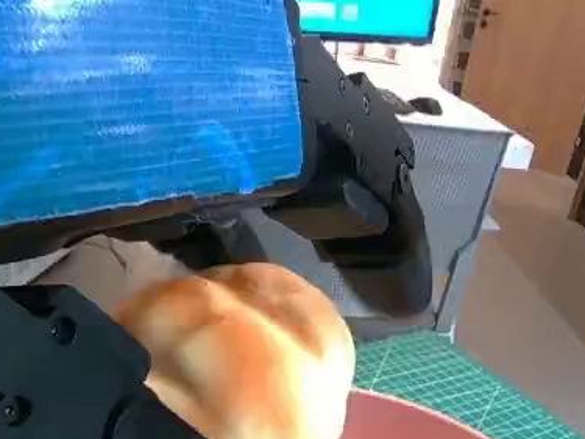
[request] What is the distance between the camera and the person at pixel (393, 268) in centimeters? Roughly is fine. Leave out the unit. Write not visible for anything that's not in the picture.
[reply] not visible
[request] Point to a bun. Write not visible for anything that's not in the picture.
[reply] (247, 377)
